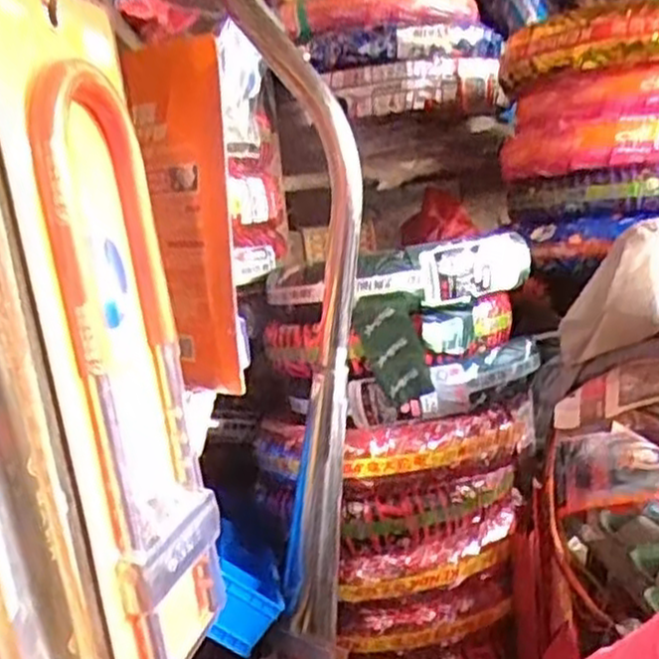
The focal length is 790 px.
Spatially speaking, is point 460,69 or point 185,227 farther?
point 460,69

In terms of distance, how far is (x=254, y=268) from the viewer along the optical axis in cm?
117.1

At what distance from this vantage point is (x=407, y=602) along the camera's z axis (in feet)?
3.608

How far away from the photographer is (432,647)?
3.644ft

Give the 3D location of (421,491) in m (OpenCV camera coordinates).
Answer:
(0.126, 0.221, 1.053)

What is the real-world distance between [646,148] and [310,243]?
0.592 meters

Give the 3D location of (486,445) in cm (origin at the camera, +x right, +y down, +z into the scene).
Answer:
(21.9, 16.2, 107.6)

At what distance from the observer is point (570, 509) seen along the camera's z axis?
1.247m

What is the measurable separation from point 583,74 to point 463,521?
24.22 inches

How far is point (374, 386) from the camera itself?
1.047 m

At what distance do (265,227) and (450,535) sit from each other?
0.532 metres

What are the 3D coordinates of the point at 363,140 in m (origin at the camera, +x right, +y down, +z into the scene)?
(0.055, -0.292, 1.279)

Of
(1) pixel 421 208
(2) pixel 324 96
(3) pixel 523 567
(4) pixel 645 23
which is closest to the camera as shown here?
(2) pixel 324 96

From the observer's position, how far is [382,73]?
1.219 meters

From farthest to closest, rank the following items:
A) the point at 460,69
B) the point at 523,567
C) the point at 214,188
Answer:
the point at 460,69 > the point at 523,567 > the point at 214,188

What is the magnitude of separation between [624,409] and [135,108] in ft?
2.007

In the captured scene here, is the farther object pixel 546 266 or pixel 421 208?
pixel 421 208

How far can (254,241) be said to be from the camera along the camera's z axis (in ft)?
3.869

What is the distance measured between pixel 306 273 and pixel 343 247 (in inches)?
6.10

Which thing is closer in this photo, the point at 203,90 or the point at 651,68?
the point at 203,90

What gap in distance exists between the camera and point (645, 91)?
3.408 ft

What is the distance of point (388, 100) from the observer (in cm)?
124.5

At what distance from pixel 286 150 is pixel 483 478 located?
2.058ft
